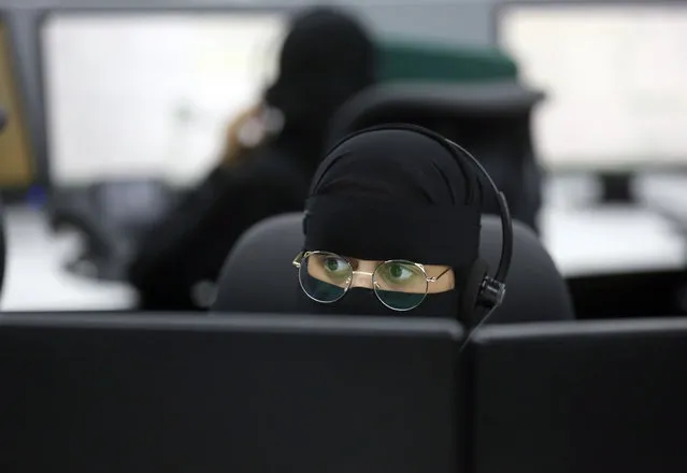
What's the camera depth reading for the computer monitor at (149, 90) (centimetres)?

The depth of the computer monitor at (149, 90) is 308 cm.

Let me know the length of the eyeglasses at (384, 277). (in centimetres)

Measured end to end, the eyeglasses at (384, 277) is approximately 13 cm.

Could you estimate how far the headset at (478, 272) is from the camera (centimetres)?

Along the camera's viewing axis, the headset at (478, 272) is 133 cm out.

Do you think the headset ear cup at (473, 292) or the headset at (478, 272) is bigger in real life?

Taking the headset ear cup at (473, 292) and the headset at (478, 272) at their real sizes, the bigger is the headset.

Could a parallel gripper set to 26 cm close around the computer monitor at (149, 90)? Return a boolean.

False

